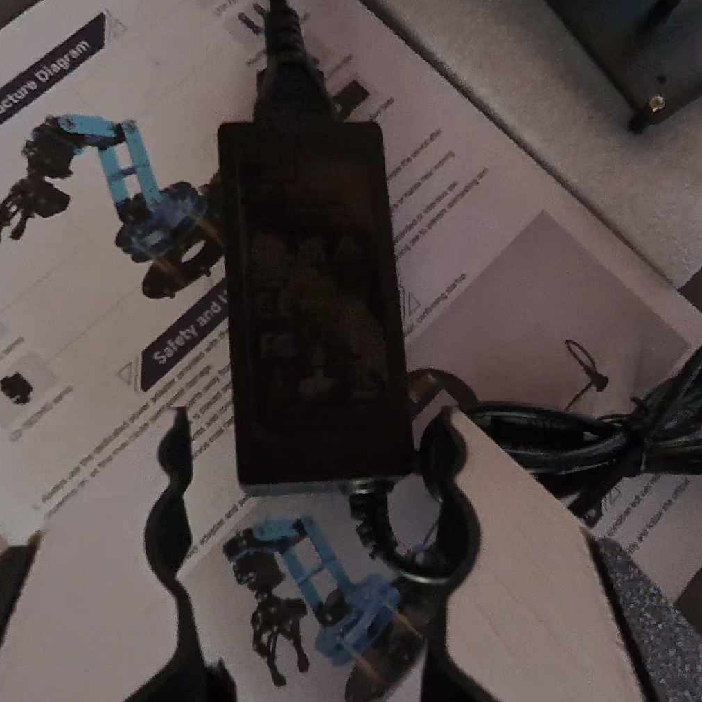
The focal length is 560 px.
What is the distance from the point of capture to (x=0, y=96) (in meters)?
0.195

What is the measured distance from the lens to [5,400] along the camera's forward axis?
6.33 inches

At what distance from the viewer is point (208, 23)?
0.710 feet

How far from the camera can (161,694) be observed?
0.192ft

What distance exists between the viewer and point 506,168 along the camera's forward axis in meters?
0.214

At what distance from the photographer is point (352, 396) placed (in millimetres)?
145

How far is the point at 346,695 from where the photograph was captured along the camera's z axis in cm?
14.6

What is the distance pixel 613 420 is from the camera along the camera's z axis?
17.2 cm

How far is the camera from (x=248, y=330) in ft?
0.483
